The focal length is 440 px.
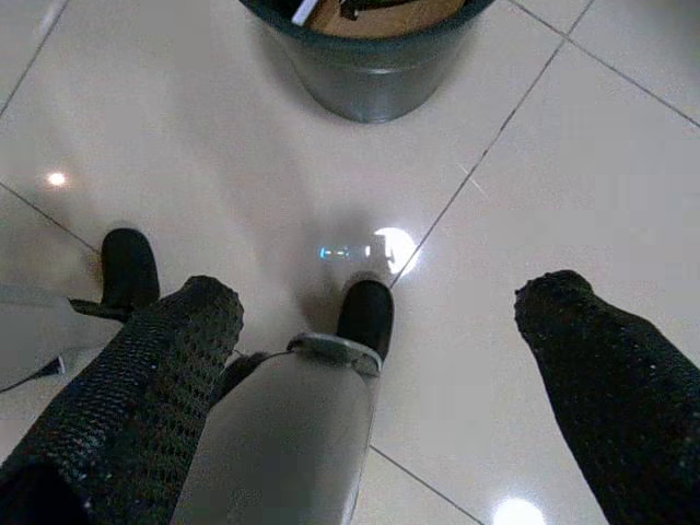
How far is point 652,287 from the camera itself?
556 millimetres

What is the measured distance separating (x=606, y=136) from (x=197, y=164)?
0.52 meters

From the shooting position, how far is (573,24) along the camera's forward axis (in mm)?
550

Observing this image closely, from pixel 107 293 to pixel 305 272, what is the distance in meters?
0.25

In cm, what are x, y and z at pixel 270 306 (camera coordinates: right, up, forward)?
(-10.6, -6.3, 58.3)

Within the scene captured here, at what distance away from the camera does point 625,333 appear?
0.07 meters

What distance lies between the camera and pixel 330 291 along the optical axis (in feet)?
1.91

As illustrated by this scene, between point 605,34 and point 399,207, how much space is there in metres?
0.33

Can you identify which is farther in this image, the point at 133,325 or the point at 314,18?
the point at 314,18

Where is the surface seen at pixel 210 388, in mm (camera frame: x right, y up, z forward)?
(-28, -26, 88)

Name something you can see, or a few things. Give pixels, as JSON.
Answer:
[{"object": "bin", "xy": [373, 67]}]

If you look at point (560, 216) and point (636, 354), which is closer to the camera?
point (636, 354)

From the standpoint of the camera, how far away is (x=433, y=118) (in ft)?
1.84

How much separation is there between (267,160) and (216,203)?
0.09 metres

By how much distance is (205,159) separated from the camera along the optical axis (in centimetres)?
57.6

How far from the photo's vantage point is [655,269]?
555 mm

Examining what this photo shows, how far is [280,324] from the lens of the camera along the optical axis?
0.58m
